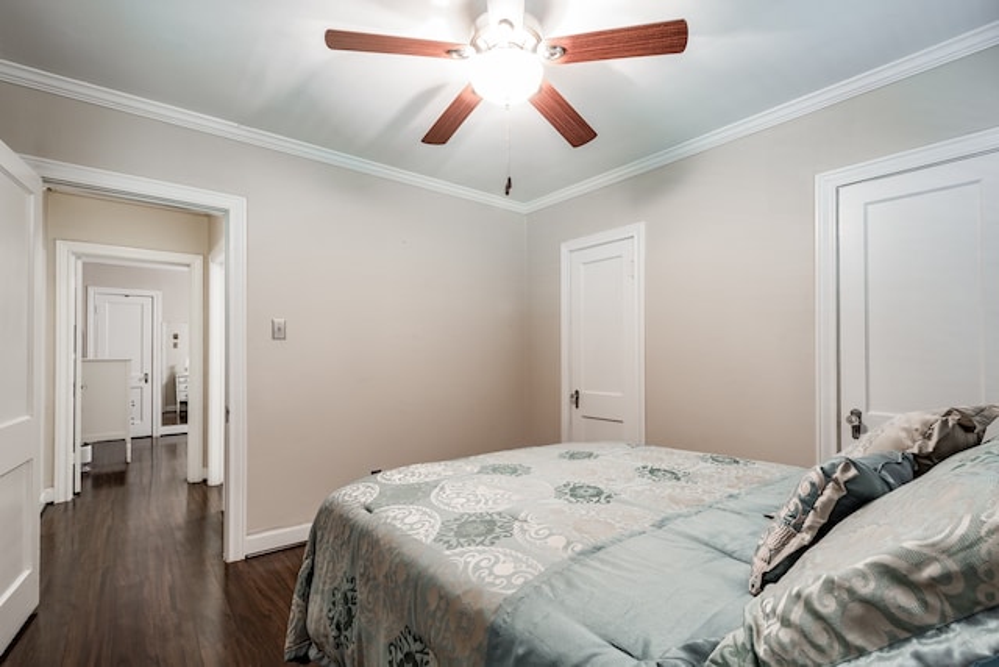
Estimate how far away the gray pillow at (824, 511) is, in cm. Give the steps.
Edge pixels: (748, 585), (915, 459)
Physical size ~ 41.4 cm
Size in the image = sqrt((915 - 748)**2 + (585 - 459)**2) = 209 px
Focal length ~ 460 px
Distance = focal length * physical size / size in the image = 460 * 41.4 / 209 = 91.1 cm
